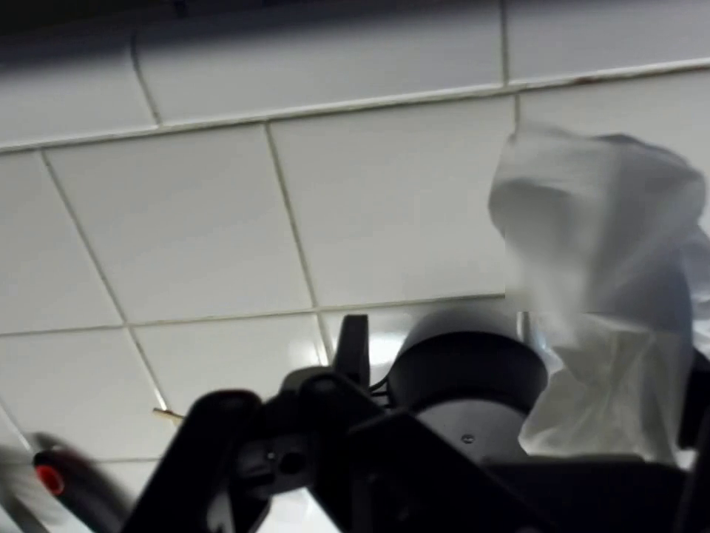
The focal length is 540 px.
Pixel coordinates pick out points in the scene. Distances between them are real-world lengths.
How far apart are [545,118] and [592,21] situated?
4.1 centimetres

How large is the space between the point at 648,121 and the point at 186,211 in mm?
219

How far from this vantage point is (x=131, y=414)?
0.360 metres

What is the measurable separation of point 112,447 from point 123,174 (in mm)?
206

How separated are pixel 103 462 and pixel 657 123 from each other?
15.59 inches

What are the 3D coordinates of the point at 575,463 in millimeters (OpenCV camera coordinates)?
(39, 35, 93)

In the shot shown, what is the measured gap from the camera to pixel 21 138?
0.267 meters

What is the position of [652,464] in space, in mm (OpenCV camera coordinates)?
(53, 35, 92)

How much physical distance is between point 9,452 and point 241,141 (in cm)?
30.0

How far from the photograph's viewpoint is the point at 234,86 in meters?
0.240

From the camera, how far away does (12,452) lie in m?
0.397

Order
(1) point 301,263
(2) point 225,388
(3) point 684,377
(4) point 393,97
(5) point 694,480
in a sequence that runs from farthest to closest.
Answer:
(2) point 225,388 → (1) point 301,263 → (4) point 393,97 → (3) point 684,377 → (5) point 694,480

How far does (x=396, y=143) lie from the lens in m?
0.244

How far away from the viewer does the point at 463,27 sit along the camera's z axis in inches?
8.44

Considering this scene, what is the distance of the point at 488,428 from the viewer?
0.271 metres

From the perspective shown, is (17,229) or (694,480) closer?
(694,480)

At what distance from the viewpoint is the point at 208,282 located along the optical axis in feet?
0.977

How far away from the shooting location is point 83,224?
0.290m

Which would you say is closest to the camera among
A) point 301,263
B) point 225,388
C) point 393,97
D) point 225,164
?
point 393,97

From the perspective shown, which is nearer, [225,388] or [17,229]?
[17,229]

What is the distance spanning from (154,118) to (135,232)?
2.51 inches

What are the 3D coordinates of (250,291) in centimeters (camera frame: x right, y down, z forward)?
(-5.6, 1.3, 29.7)

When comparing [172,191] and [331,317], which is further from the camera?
[331,317]
